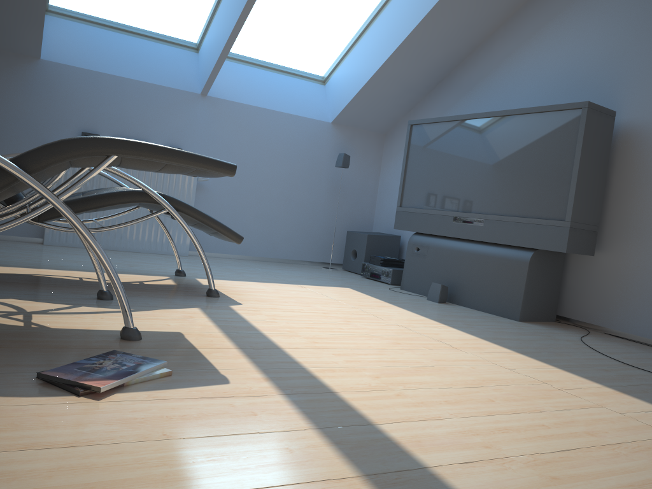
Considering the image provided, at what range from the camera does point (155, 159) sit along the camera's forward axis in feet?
6.81

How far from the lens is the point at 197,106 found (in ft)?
17.1

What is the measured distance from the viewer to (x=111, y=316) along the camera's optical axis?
7.77 feet

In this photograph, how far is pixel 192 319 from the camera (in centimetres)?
250

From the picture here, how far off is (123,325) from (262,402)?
94 centimetres

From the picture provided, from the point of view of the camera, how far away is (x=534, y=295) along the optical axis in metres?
3.80

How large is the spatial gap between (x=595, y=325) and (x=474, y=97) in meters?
2.28

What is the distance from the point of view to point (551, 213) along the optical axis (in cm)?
367

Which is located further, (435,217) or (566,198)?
(435,217)

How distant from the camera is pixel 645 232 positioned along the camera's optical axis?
352 centimetres

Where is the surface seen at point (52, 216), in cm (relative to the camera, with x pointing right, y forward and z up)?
(-135, 280, 14)

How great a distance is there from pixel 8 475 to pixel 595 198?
141 inches

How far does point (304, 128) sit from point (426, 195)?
170 centimetres

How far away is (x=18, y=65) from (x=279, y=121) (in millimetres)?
2295

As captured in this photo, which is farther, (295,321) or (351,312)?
(351,312)

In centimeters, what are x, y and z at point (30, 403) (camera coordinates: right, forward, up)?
(-70, 134, -38)

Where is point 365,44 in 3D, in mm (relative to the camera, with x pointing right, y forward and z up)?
(375, 5410, 1912)

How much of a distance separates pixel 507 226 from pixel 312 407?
9.09ft

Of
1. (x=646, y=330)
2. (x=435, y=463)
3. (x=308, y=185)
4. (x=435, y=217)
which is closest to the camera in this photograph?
(x=435, y=463)

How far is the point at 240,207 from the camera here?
5.52 m

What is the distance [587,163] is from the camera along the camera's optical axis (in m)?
3.56

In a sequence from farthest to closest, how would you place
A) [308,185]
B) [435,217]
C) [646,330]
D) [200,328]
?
[308,185], [435,217], [646,330], [200,328]

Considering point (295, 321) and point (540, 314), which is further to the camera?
point (540, 314)
